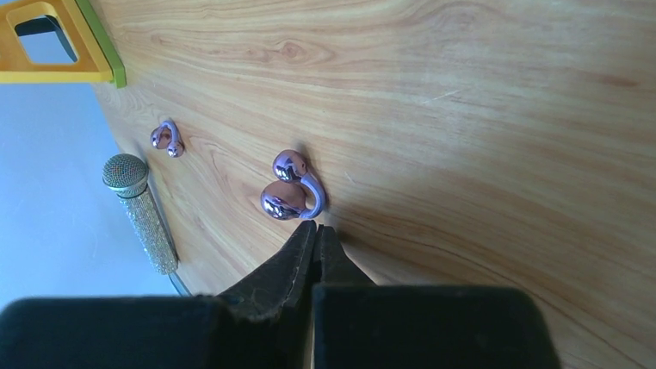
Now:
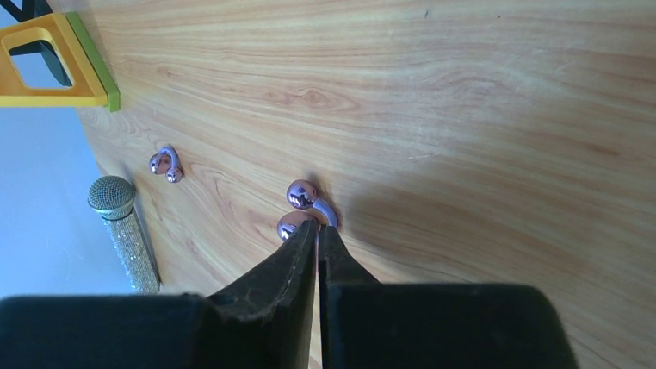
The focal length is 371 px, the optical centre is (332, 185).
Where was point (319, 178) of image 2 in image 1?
[304, 143]
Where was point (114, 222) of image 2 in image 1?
[128, 199]
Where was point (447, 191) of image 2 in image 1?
[432, 150]
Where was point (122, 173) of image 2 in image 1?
[136, 152]
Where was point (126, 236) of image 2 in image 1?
[142, 214]
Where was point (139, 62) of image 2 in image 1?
[136, 32]
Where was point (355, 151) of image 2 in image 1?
[334, 109]
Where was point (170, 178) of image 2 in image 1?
[171, 152]
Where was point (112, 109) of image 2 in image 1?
[119, 85]
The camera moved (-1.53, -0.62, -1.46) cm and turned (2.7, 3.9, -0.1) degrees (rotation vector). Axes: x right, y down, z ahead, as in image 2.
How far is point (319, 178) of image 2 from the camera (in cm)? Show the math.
In image 1: (304, 143)
Lens distortion: small
With the camera's turn undone = (304, 143) rotated by (-2.7, -3.9, 0.1) degrees = (279, 160)
Disparity in x = 279 - 319 = -40 px
Pixels from centre = 279 - 332 = -53 px
Depth = (focal length × move right - pixels from centre × move ahead) / disparity = (371 × (-1.53) - (-53) × (-1.46)) / (-40) = (-567.63 - 77.38) / (-40) = -645.01 / (-40) = 16.1 cm
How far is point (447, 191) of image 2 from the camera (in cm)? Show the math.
In image 1: (432, 150)
Lens distortion: small
With the camera's turn undone = (432, 150) rotated by (-2.7, -3.9, 0.1) degrees = (405, 168)
Disparity in x = 405 - 447 = -42 px
Pixels from centre = 405 - 332 = 73 px
Depth = (focal length × move right - pixels from centre × move ahead) / disparity = (371 × (-1.53) - 73 × (-1.46)) / (-42) = (-567.63 - (-106.58)) / (-42) = -461.05 / (-42) = 11.0 cm
